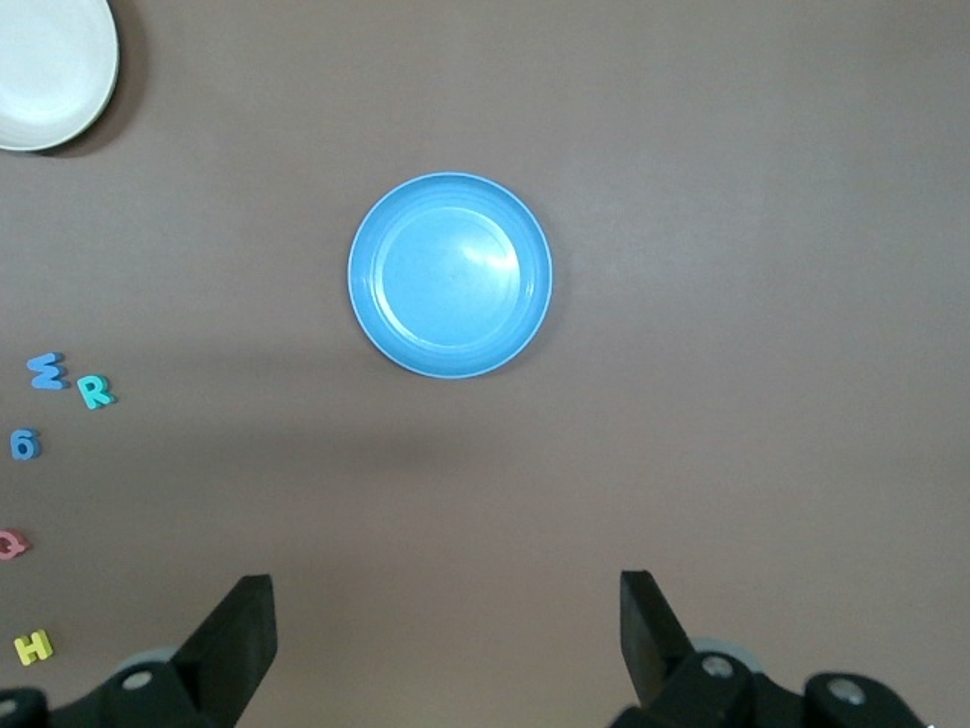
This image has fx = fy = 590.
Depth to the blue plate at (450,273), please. About 58 cm from the camera.
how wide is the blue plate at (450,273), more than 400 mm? No.
